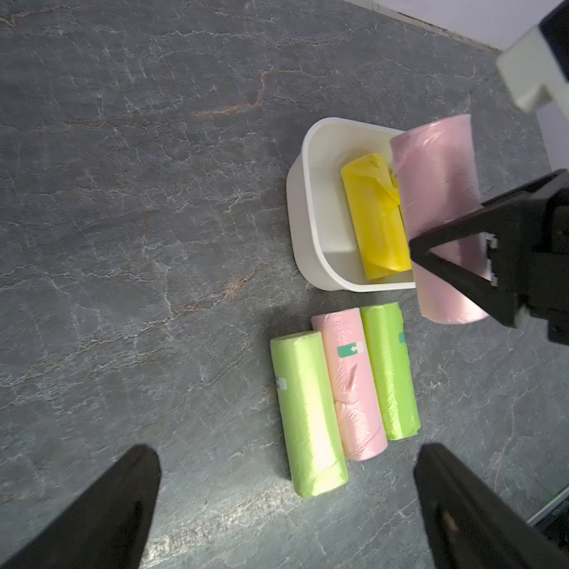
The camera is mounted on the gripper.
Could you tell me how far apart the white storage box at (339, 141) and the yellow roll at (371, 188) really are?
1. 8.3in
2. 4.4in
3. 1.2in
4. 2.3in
4. 2.3in

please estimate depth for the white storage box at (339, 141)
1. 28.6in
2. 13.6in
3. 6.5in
2. 13.6in

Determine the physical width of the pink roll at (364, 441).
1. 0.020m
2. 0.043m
2. 0.043m

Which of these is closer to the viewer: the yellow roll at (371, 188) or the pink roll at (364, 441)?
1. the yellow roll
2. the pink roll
2. the pink roll

